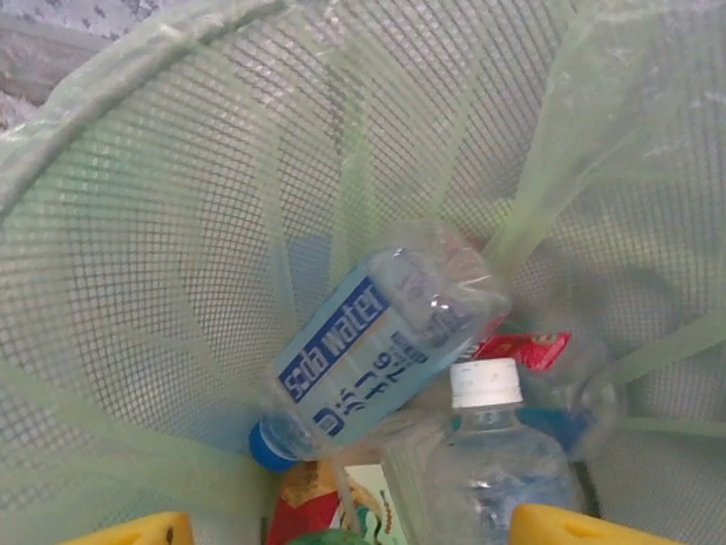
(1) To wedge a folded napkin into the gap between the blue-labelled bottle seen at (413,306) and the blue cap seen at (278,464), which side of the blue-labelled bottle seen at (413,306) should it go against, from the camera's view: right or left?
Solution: left
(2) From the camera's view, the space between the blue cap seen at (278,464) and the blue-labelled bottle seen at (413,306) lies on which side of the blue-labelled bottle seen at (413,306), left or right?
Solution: left
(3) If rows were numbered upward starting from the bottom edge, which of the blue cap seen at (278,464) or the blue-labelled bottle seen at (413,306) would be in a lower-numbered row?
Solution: the blue cap
